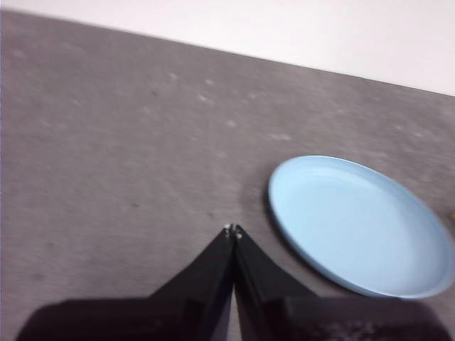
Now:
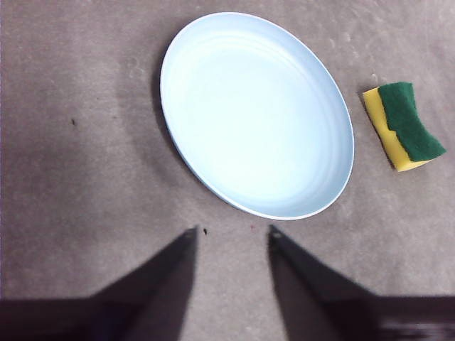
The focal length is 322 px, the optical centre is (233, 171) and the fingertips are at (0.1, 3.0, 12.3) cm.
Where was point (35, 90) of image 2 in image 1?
[189, 196]
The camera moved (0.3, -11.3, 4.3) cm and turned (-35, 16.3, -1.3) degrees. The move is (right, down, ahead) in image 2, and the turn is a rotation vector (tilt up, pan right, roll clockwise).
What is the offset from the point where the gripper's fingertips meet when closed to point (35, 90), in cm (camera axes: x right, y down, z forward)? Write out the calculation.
Match in image 1: (189, 196)
Lens distortion: small
With the camera's turn undone = (189, 196) rotated by (35, -16.3, 1.3) degrees = (71, -32)
Parallax in y = -32 - 90 = -122 px
Pixels from centre = -32 - 171 = -203 px
Depth = (focal length * move down - pixels from centre * move ahead) / parallax = (322 * (-11.3) - (-203) * 4.3) / (-122) = (-3638.6 - (-872.9)) / (-122) = -2765.7 / (-122) = 22.7 cm
Right of the camera ≈ -13.8 cm
Down from the camera ≈ -5.6 cm
Offset = (right, down, depth) - fingertips = (-13.8, -5.6, 22.7) - (0.1, 3.0, 12.3) = (-13.9, -8.6, 10.4) cm
Is that point where the fingertips would close? no
